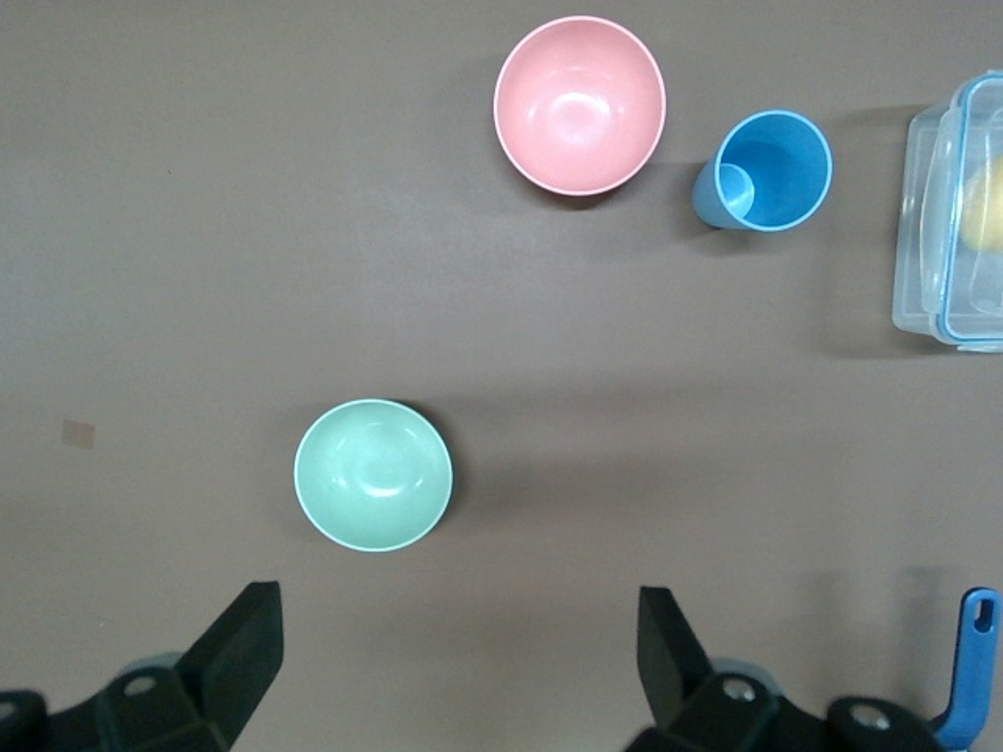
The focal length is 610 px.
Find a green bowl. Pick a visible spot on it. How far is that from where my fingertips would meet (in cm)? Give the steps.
Where the fingertips would meet: pixel (465, 599), depth ≈ 16.4 cm
Green bowl: pixel (373, 469), depth ≈ 56.5 cm
Ahead = object depth - fingertip depth = 56.5 - 16.4 = 40.1 cm
Right of the fingertips ≈ -11.2 cm
Down from the fingertips ≈ 2.5 cm
Distance = √(ahead² + right² + down²) = √(40.1² + (-11.2)² + 2.5²) = 41.7 cm
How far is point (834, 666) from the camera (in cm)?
59.0
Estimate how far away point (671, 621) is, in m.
0.128
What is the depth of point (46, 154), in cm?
53.7
